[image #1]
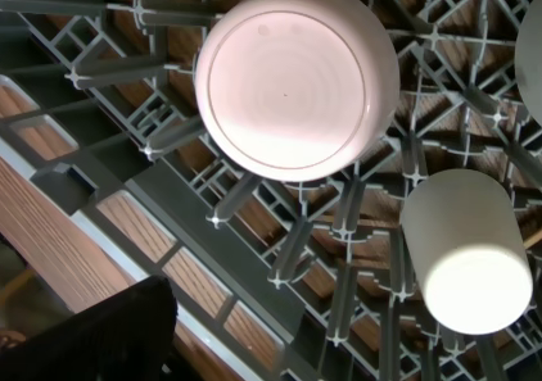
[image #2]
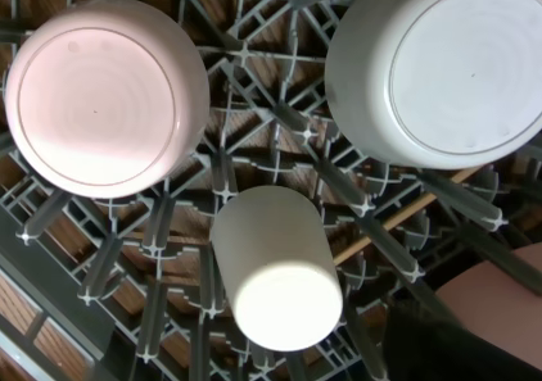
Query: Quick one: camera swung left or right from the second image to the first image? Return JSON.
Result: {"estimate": "left"}
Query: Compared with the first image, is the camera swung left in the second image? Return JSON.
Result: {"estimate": "no"}
